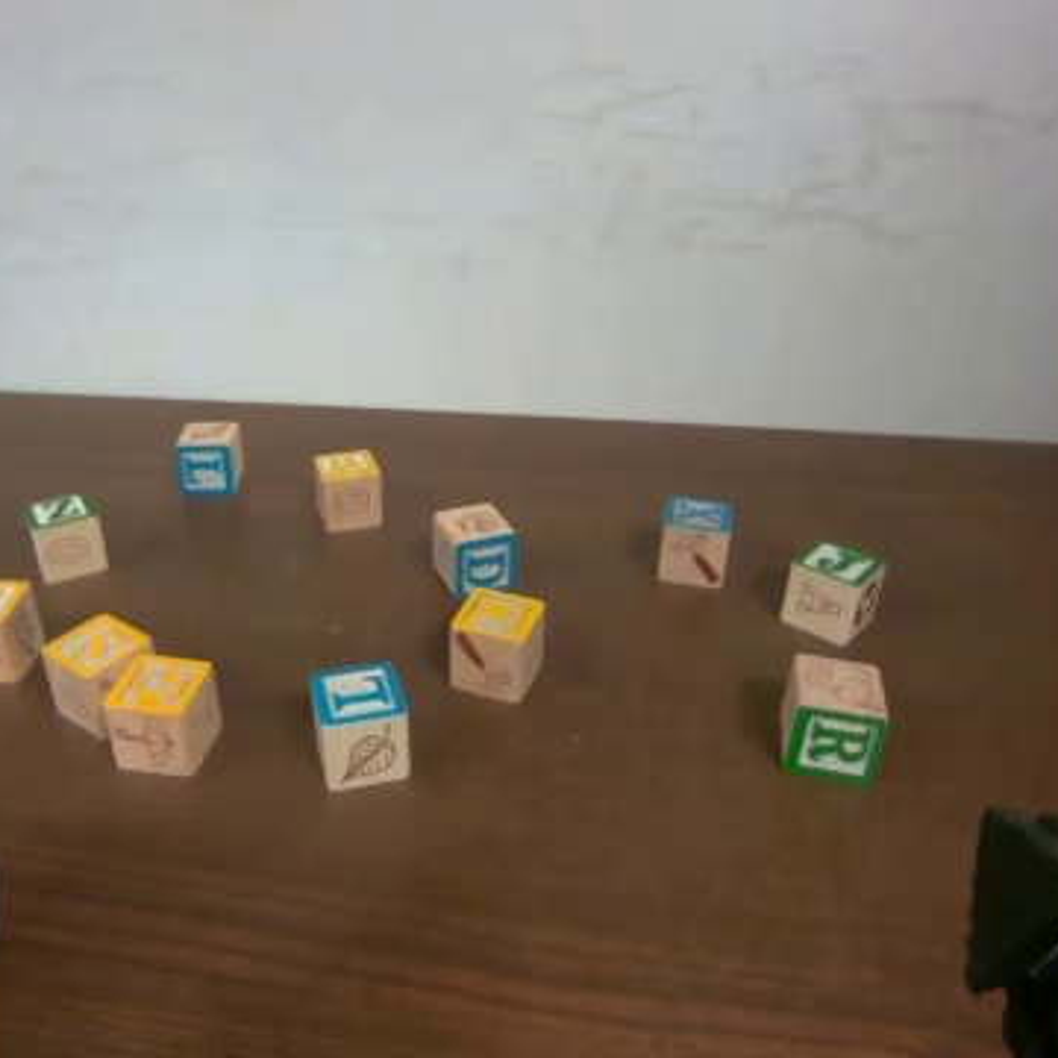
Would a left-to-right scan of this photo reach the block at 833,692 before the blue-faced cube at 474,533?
No.
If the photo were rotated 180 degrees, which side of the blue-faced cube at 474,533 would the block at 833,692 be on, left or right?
Left.
